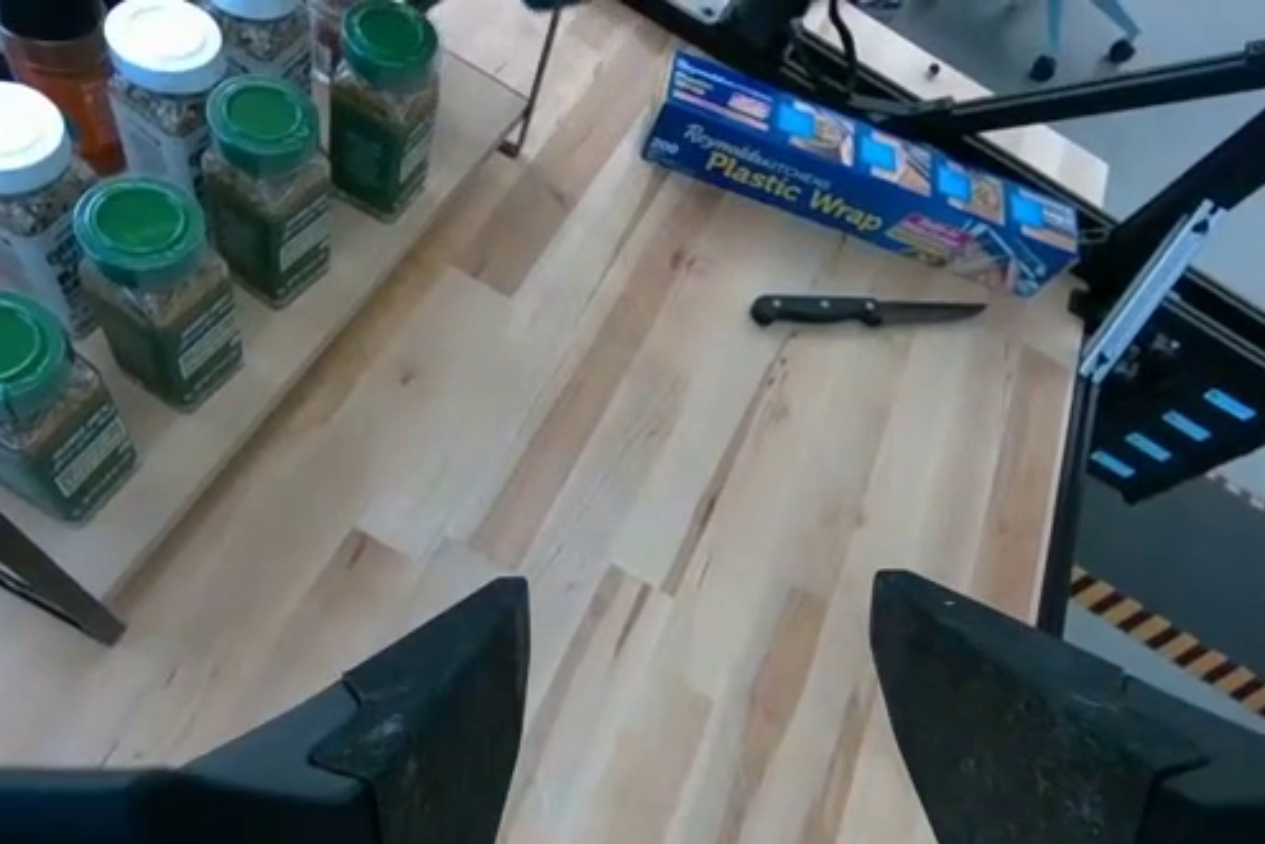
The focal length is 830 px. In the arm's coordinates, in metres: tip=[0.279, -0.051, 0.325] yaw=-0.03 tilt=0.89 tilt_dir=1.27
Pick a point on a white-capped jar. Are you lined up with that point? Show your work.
White-capped jar: at (14, 179)
Where the gripper would land if it went straight down: (420, 826)
Offset right in the image ≈ -0.190 m
Offset up in the image ≈ 0.201 m
Image right, in the arm's axes = (cos(yaw), sin(yaw)) = (cos(-0.03), sin(-0.03)) = (1.000, -0.030)
Image up, in the arm's axes = (-sin(yaw), cos(yaw)) = (0.030, 1.000)
Move = offset right · image right + offset up · image up = -0.190 · (1.000, -0.030) + 0.201 · (0.030, 1.000) = (-0.184, 0.207) m
New position = tip + move = (0.279, -0.051) + (-0.184, 0.207) = (0.095, 0.156) m
Distance to move = √((-0.184)² + 0.207²) = 0.277 m
Lined up (within 0.02 m)? 0.277 ≥ 0.02, so no
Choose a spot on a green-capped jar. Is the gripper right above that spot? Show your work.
Green-capped jar: at (19, 396)
Where the gripper would land if it went straight down: (420, 826)
Offset right in the image ≈ -0.160 m
Offset up in the image ≈ 0.111 m
Image right, in the arm's axes = (cos(yaw), sin(yaw)) = (cos(-0.03), sin(-0.03)) = (1.000, -0.030)
Image up, in the arm's axes = (-sin(yaw), cos(yaw)) = (0.030, 1.000)
Move = offset right · image right + offset up · image up = -0.160 · (1.000, -0.030) + 0.111 · (0.030, 1.000) = (-0.157, 0.116) m
New position = tip + move = (0.279, -0.051) + (-0.157, 0.116) = (0.122, 0.065) m
Distance to move = √((-0.157)² + 0.116²) = 0.195 m
Lined up (within 0.02 m)? 0.195 ≥ 0.02, so no
